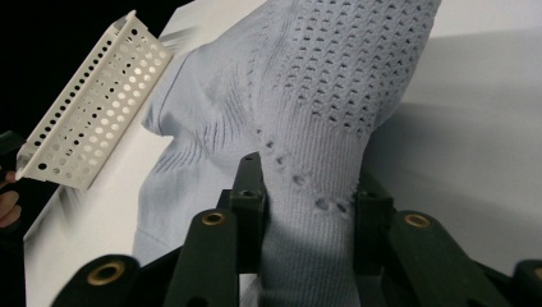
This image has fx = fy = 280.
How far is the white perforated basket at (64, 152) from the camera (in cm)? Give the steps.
True size ≈ 23.5 cm
Edge pixels: (46, 179), (149, 34)
Apparent size = sqrt((149 - 46)^2 + (179 - 34)^2) = 178 px
Depth = focal length * true size / apparent size = 280 * 23.5 / 178 = 37.0 cm
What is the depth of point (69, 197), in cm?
43.0
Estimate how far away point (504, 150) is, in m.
0.103
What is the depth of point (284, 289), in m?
0.073
